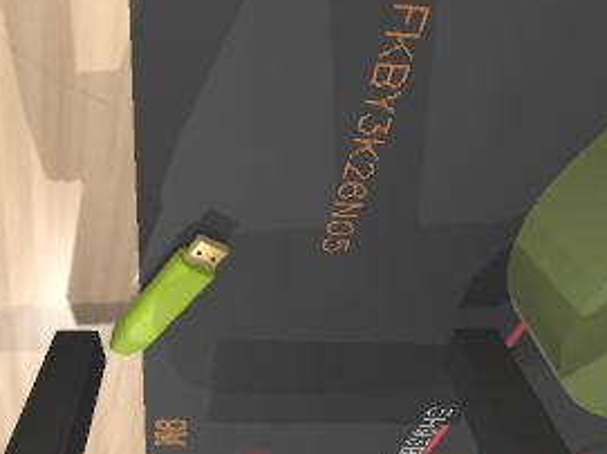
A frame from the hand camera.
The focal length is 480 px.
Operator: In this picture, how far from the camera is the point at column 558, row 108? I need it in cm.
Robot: Roughly 9.9 cm
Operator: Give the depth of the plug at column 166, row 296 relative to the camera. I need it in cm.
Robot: Roughly 10.9 cm
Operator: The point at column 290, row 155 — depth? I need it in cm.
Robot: Roughly 9.7 cm
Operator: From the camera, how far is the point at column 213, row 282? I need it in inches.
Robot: Roughly 4.7 in
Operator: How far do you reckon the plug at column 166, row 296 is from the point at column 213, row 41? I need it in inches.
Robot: Roughly 2.3 in
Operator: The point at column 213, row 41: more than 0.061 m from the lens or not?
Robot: Yes
